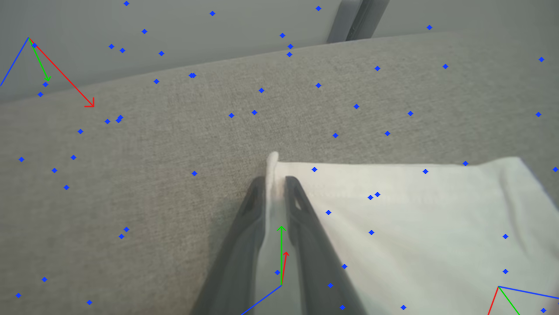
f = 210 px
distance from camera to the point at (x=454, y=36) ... 17 centimetres
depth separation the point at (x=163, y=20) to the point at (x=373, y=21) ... 17 centimetres
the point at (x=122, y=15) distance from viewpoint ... 29 centimetres
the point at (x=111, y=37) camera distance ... 31 centimetres
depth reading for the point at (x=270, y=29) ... 35 centimetres
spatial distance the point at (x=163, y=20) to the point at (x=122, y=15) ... 5 centimetres
